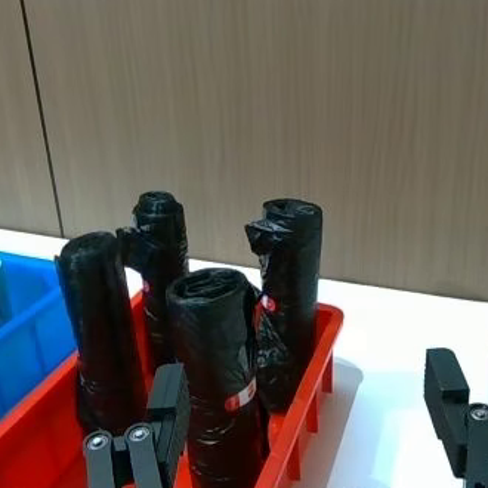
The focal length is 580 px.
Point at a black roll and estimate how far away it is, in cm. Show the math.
Pixel: (284, 238)
Edge pixels: (283, 198), (283, 410)
Size in pixels = 410 - 198 = 212 px
Actual size: about 16.6 cm
Depth = focal length * actual size / size in pixels = 580 * 16.6 / 212 = 45.4 cm
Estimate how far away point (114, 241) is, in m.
0.381
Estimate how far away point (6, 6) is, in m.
0.667
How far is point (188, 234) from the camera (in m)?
0.702
